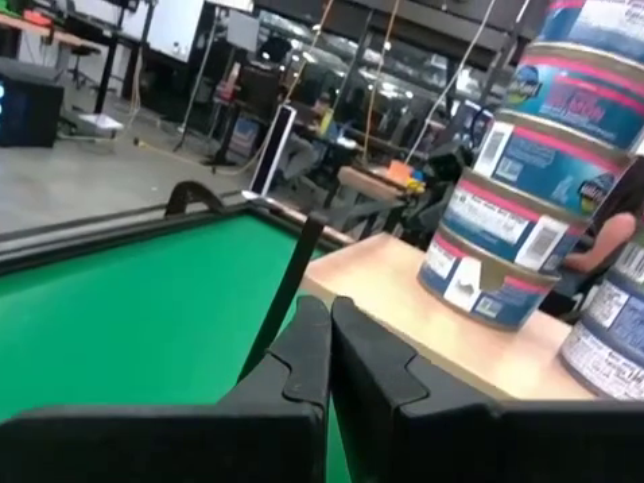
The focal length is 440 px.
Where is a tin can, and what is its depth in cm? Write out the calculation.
Pixel: (578, 87)
Opposite edges: (576, 130), (603, 54)
Size in the image = sqrt((603 - 576)^2 + (130 - 54)^2) = 81 px
Real size ≈ 4.3 cm
Distance from the camera = focal length * real size / size in the image = 440 * 4.3 / 81 = 23.4 cm
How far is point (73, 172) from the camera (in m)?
3.11
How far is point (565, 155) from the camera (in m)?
0.24
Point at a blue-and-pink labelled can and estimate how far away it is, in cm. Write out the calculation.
Pixel: (557, 165)
Opposite edges: (537, 197), (566, 128)
Size in the image = sqrt((566 - 537)^2 + (197 - 128)^2) = 75 px
Real size ≈ 4.0 cm
Distance from the camera = focal length * real size / size in the image = 440 * 4.0 / 75 = 23.5 cm
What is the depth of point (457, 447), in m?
0.04
